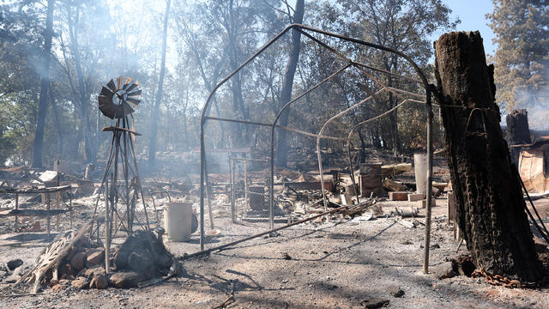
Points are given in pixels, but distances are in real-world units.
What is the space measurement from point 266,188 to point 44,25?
2621 cm

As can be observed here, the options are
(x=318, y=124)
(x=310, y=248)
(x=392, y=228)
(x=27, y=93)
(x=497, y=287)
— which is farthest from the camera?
(x=27, y=93)

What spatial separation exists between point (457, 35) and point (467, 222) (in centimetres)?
248

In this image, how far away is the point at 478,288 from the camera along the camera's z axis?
396 cm

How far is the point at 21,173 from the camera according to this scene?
1905cm

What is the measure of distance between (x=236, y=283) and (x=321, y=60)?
29.1m

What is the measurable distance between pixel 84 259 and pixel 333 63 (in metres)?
27.8

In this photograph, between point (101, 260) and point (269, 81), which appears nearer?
point (101, 260)

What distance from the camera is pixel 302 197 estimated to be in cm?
1306

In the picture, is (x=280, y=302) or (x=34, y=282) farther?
(x=34, y=282)

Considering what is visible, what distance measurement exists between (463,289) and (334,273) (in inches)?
67.9

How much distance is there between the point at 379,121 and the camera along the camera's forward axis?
30922 millimetres

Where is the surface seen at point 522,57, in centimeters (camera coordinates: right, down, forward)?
(2632, -1032, 3575)

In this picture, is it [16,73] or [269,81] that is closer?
[16,73]

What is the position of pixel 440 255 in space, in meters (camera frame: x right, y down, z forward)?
(2.71, 1.64, 5.50)

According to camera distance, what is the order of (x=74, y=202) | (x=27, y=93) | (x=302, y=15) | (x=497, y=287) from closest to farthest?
1. (x=497, y=287)
2. (x=74, y=202)
3. (x=302, y=15)
4. (x=27, y=93)

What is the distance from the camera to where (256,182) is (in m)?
17.5

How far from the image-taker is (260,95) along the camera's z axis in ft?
147

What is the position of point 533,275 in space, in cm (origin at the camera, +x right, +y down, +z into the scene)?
(302, 142, 394)

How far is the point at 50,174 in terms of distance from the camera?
1503 centimetres

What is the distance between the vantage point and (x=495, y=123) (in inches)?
171

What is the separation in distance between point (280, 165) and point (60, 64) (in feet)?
81.5

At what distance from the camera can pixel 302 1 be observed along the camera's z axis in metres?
25.0
